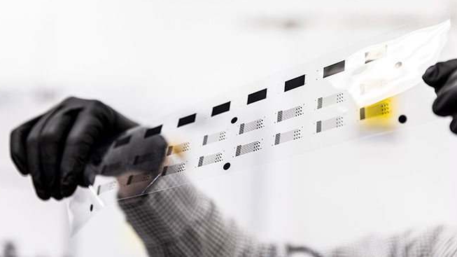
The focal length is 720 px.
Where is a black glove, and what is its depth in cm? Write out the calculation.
Pixel: (63, 143)
Edge pixels: (22, 173), (110, 108)
Apparent span = √((110 - 22)² + (173 - 108)²) = 109 px
Physical span ≈ 11.0 cm
Depth = focal length · physical span / apparent span = 720 · 11.0 / 109 = 72.7 cm
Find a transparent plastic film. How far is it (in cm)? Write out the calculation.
Pixel: (271, 118)
Edge pixels: (70, 199), (445, 40)
Apparent span = √((445 - 70)² + (199 - 40)²) = 407 px
Physical span ≈ 35.3 cm
Depth = focal length · physical span / apparent span = 720 · 35.3 / 407 = 62.4 cm
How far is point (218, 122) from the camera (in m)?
0.66
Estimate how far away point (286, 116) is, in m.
0.62
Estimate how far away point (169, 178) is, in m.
0.64
